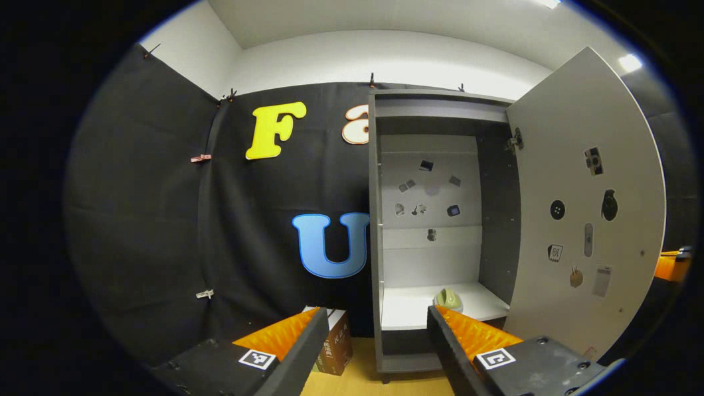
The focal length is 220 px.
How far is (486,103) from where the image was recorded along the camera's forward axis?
45.2 cm

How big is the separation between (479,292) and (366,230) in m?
0.520

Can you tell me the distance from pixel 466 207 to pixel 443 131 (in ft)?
1.054

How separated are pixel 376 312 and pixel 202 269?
0.831m

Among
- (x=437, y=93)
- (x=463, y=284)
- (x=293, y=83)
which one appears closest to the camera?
(x=437, y=93)

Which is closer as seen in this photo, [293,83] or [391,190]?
[391,190]

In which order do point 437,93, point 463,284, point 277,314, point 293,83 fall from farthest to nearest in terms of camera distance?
1. point 293,83
2. point 277,314
3. point 463,284
4. point 437,93

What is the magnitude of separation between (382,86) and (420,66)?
0.299m

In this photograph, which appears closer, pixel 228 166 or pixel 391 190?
pixel 391 190

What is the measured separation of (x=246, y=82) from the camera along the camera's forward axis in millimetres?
981

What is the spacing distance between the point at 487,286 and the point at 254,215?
965mm

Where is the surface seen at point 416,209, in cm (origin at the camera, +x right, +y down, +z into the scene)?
(22.5, 4.4, 72.3)

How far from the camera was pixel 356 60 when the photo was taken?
96.2cm

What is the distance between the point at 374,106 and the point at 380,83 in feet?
2.049

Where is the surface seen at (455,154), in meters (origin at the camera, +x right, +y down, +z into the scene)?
(0.387, -0.195, 0.720)

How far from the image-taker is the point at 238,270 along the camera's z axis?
0.809 meters

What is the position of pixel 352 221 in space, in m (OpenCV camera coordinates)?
(0.001, 0.108, 0.868)

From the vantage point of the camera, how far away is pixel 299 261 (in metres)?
0.837

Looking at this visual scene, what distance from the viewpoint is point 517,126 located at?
38.9 cm

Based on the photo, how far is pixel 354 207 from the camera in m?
0.875

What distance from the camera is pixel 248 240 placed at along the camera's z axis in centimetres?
82.7

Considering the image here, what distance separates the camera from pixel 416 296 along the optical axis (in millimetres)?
586
